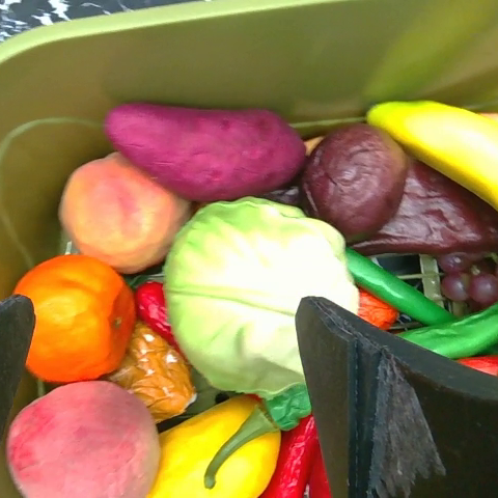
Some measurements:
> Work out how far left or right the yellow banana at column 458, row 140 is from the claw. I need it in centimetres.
The off-center distance of the yellow banana at column 458, row 140 from the gripper centerline is 14cm to the right.
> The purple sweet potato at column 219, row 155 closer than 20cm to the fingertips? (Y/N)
Y
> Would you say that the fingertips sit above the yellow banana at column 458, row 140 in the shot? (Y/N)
N.
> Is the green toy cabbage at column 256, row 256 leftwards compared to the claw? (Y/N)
N
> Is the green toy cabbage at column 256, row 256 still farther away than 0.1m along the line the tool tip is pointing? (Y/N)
N
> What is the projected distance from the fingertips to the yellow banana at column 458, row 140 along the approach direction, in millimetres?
The forward offset of the yellow banana at column 458, row 140 from the gripper's fingertips along the gripper's pointing direction is 99mm.
